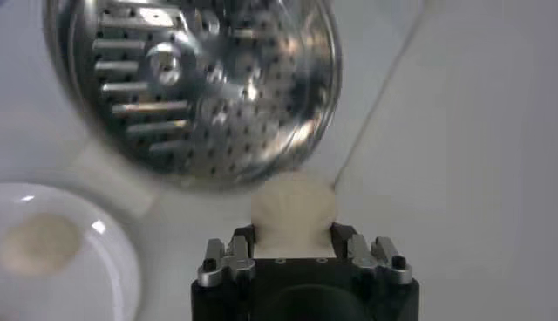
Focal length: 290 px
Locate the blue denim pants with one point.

I can't spot any blue denim pants.

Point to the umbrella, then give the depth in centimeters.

I can't see the umbrella here.

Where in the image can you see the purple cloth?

I can't find the purple cloth in this picture.

